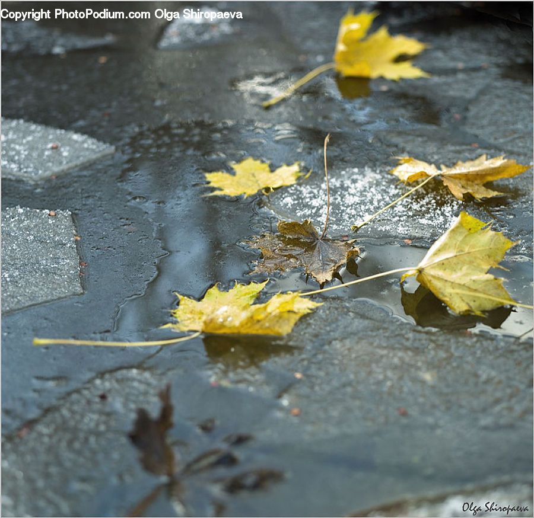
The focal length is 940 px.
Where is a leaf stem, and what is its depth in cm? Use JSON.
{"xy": [113, 344], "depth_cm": 59.6}
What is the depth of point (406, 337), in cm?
59.5
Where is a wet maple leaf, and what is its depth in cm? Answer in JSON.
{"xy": [241, 312], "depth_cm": 59.6}
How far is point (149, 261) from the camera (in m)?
0.675
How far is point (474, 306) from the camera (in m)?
0.599
